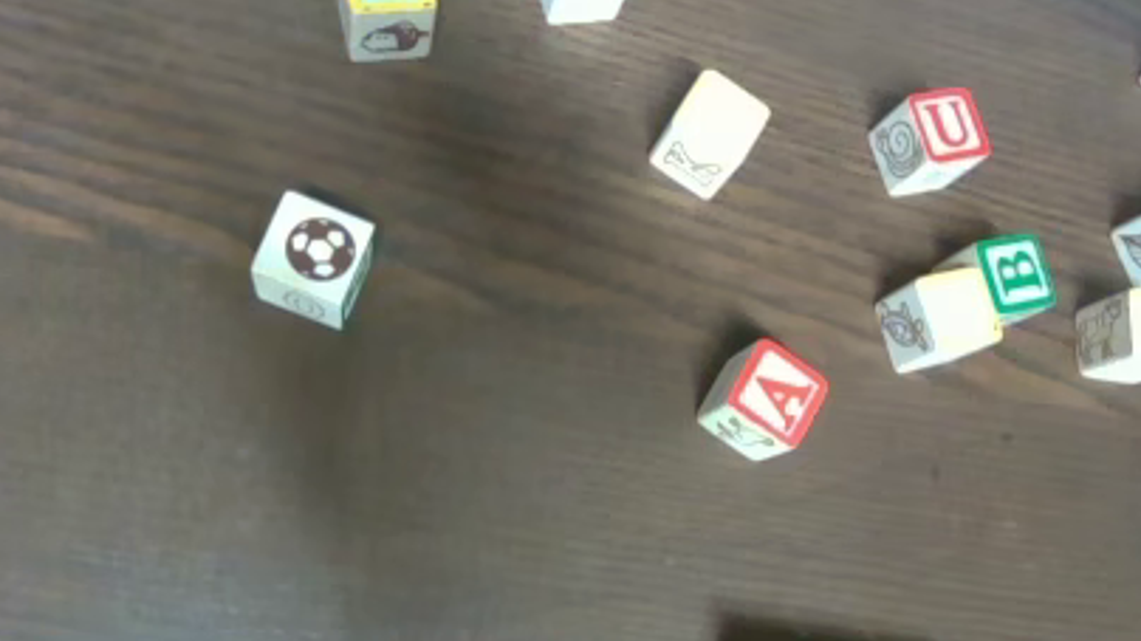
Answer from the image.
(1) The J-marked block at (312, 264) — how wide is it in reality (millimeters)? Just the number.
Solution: 32
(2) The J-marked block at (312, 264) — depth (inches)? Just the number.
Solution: 11
